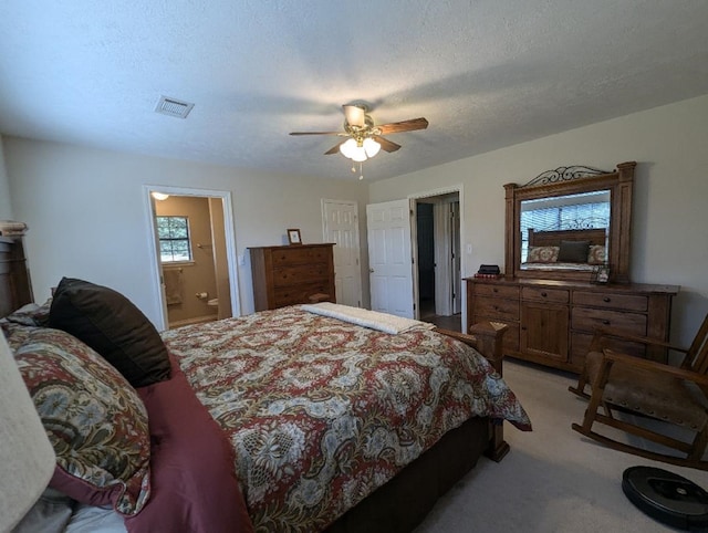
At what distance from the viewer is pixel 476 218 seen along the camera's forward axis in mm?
3965

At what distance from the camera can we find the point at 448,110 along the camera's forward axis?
2.49 meters

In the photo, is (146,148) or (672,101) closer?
(672,101)

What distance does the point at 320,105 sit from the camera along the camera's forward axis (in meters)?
2.29

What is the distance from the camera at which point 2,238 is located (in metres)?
1.35

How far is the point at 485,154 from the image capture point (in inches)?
150

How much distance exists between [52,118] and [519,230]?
4.41 m

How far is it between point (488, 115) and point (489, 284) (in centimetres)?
170

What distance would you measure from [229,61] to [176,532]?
6.78ft

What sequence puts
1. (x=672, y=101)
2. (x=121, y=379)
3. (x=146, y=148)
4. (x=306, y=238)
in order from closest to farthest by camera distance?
1. (x=121, y=379)
2. (x=672, y=101)
3. (x=146, y=148)
4. (x=306, y=238)

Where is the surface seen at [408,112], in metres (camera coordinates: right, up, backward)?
(0.44, 1.24, -2.49)

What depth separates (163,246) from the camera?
205 inches

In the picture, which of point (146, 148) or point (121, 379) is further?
point (146, 148)

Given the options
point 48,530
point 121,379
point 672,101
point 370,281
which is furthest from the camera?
point 370,281

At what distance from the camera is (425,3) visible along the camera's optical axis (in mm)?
1398

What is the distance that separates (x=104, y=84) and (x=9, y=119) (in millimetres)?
1156

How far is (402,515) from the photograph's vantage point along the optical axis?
4.56 feet

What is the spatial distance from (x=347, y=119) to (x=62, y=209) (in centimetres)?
283

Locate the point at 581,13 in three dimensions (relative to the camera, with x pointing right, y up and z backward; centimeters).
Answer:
(110, 122, -149)

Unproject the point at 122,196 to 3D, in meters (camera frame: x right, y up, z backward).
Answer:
(-2.39, 0.73, -3.19)

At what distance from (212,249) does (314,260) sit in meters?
2.44

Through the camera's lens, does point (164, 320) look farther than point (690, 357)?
Yes

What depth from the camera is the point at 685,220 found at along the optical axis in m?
2.61
